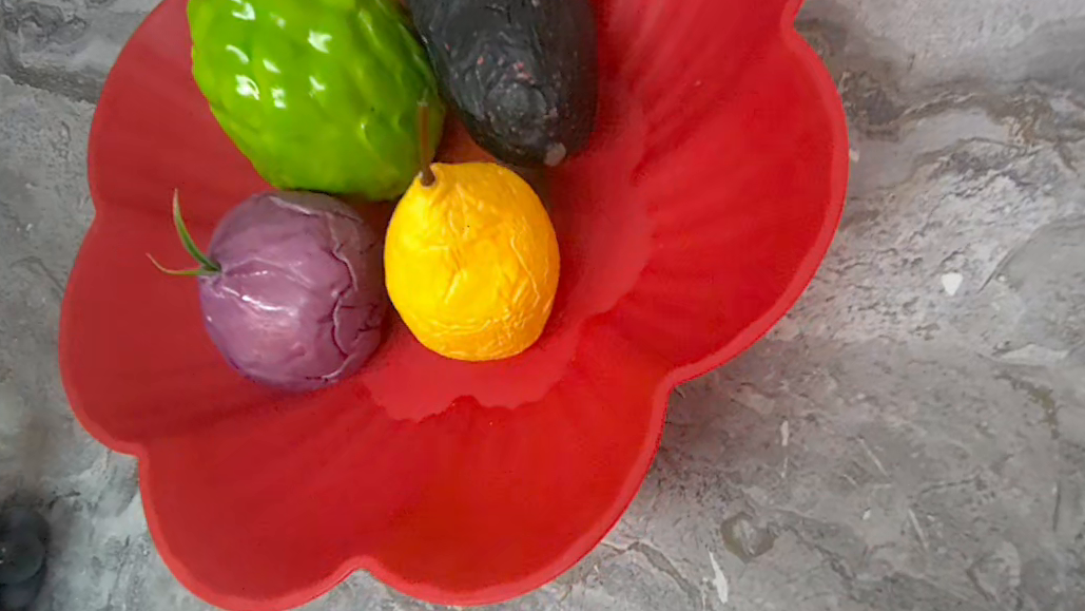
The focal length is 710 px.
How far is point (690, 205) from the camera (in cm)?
21.0
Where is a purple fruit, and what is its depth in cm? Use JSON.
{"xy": [294, 306], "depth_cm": 20.7}
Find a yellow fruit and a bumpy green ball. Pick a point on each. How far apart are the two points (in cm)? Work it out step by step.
Yellow fruit: at (470, 249), depth ≈ 18.6 cm
Bumpy green ball: at (315, 81), depth ≈ 20.1 cm
Offset in the image plane ≈ 6.7 cm
Depth offset = 20.1 - 18.6 = 1.5 cm
Distance = √(offset in the image plane² + depth offset²) = √(6.7² + 1.5²) = 6.9 cm
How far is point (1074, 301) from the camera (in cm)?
18.3
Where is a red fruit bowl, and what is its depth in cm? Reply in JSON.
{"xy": [442, 473], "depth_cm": 21.3}
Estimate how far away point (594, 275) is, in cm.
22.7
